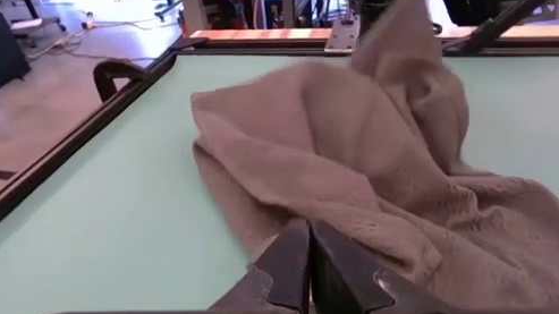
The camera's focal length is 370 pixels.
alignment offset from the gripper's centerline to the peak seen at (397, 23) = 109 millimeters right / 72 millimeters up.
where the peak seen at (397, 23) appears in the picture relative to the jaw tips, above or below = Above.
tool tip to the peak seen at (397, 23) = 314 millimeters.
